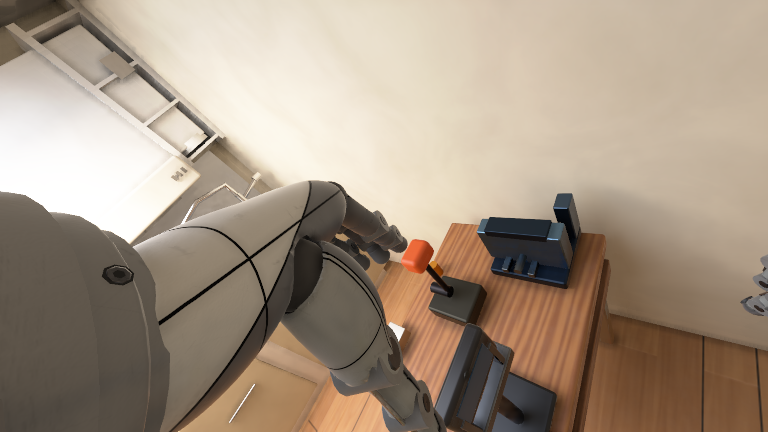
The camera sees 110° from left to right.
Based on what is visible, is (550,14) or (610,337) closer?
(550,14)

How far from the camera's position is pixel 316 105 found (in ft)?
3.896

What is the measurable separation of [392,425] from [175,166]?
2190mm

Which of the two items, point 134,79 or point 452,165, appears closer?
point 452,165

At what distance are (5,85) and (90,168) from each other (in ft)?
1.594

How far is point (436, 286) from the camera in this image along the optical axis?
0.925 meters

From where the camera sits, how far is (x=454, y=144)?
969 mm

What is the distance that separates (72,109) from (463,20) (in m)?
2.159

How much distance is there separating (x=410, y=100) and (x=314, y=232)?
0.912 m

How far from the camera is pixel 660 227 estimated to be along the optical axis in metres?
0.823

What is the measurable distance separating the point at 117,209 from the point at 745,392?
9.993ft

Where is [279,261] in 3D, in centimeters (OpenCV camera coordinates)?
(-2.8, 1.2, 7.3)

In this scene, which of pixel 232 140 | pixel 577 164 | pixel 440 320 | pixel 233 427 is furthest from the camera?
pixel 232 140

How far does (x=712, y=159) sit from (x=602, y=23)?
0.417m

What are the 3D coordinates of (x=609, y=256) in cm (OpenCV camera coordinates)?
(86.5, 15.5, 103.3)

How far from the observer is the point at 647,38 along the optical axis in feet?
1.680

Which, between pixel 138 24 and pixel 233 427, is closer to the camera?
pixel 138 24

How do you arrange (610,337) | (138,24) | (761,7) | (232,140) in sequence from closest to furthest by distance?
1. (761,7)
2. (610,337)
3. (138,24)
4. (232,140)

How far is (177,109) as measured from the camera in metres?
1.851

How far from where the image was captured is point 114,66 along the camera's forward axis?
161.2 cm

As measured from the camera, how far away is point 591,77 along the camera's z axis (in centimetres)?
60.5

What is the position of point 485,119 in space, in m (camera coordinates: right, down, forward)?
(0.311, -0.296, 0.825)

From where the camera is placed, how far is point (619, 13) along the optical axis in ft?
1.654
